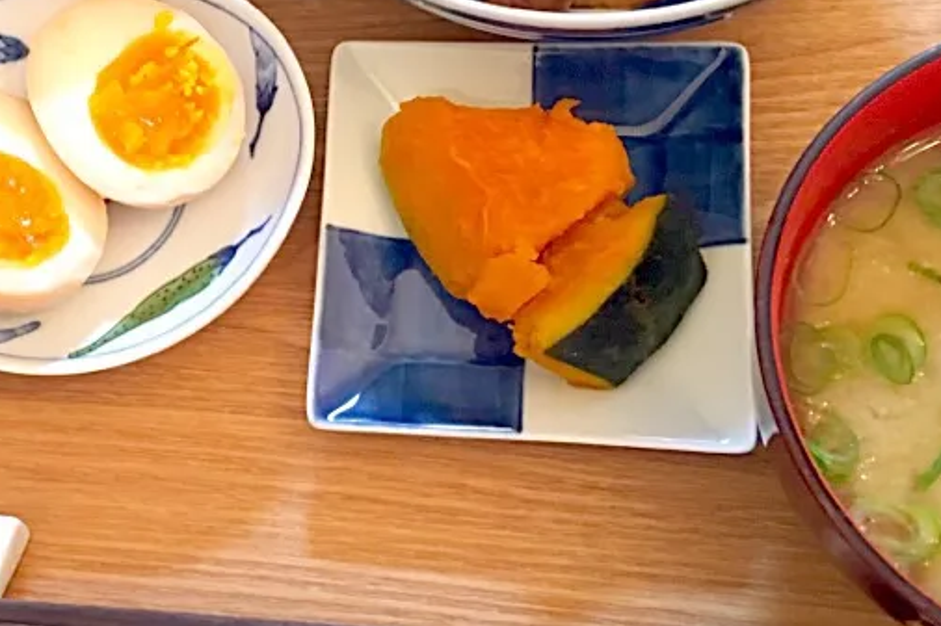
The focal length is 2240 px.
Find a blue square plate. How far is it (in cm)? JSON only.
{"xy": [473, 353], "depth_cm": 44.7}
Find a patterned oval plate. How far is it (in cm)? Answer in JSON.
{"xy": [138, 249], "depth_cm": 47.3}
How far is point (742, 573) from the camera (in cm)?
42.1
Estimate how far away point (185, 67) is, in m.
0.47
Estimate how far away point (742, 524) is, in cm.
42.4
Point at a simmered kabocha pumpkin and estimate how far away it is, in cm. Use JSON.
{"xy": [543, 231], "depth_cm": 43.7}
